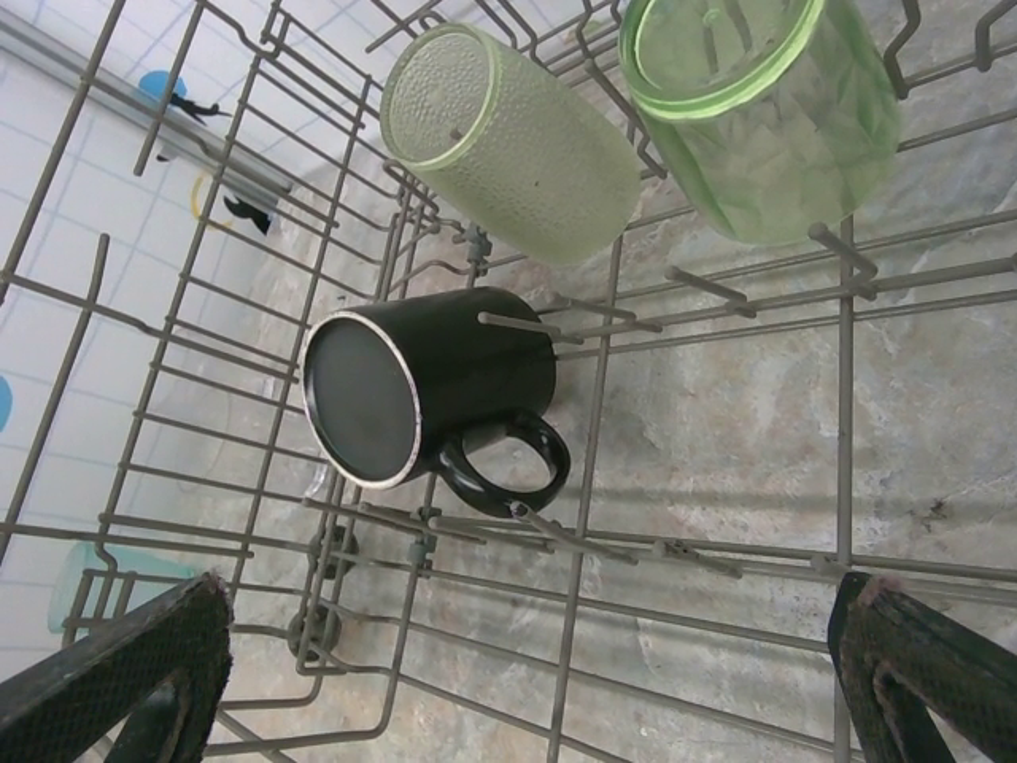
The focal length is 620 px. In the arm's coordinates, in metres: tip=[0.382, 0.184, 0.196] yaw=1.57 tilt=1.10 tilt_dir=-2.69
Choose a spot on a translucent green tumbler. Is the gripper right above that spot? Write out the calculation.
Translucent green tumbler: at (763, 96)
Where the gripper would land: (870, 658)
Gap right in the image ~ 0.038 m (as if seen from straight overhead; perspective puts the point's pixel left of the landing spot)
Gap up in the image ~ 0.147 m
Image right, in the arm's axes = (cos(yaw), sin(yaw)) = (cos(1.57), sin(1.57)) = (0.001, 1.000)
Image up, in the arm's axes = (-sin(yaw), cos(yaw)) = (-1.000, 0.001)
Move = gap right * image right + gap up * image up = 0.038 * (0.001, 1.000) + 0.147 * (-1.000, 0.001) = (-0.147, 0.038) m
Goal = tip + move = (0.382, 0.184) + (-0.147, 0.038) = (0.235, 0.222) m
Distance to move = sqrt((-0.147)**2 + 0.038**2) = 0.152 m
Lined up (within 0.02 m)? 0.152 >= 0.02, so no
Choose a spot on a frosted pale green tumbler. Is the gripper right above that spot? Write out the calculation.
Frosted pale green tumbler: at (509, 143)
Where the gripper would land: (870, 658)
Gap right in the image ~ -0.052 m
Gap up in the image ~ 0.182 m
Image right, in the arm's axes = (cos(yaw), sin(yaw)) = (cos(1.57), sin(1.57)) = (0.001, 1.000)
Image up, in the arm's axes = (-sin(yaw), cos(yaw)) = (-1.000, 0.001)
Move = gap right * image right + gap up * image up = -0.052 * (0.001, 1.000) + 0.182 * (-1.000, 0.001) = (-0.182, -0.052) m
Goal = tip + move = (0.382, 0.184) + (-0.182, -0.052) = (0.200, 0.132) m
Distance to move = sqrt((-0.182)**2 + (-0.052)**2) = 0.189 m
Lined up (within 0.02 m)? 0.189 >= 0.02, so no
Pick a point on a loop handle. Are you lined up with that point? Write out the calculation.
Loop handle: at (553, 452)
Where the gripper would land: (870, 658)
Gap right in the image ~ -0.104 m
Gap up in the image ~ 0.092 m
Image right, in the arm's axes = (cos(yaw), sin(yaw)) = (cos(1.57), sin(1.57)) = (0.001, 1.000)
Image up, in the arm's axes = (-sin(yaw), cos(yaw)) = (-1.000, 0.001)
Move = gap right * image right + gap up * image up = -0.104 * (0.001, 1.000) + 0.092 * (-1.000, 0.001) = (-0.092, -0.104) m
Goal = tip + move = (0.382, 0.184) + (-0.092, -0.104) = (0.290, 0.080) m
Distance to move = sqrt((-0.092)**2 + (-0.104)**2) = 0.139 m
Lined up (within 0.02 m)? 0.139 >= 0.02, so no
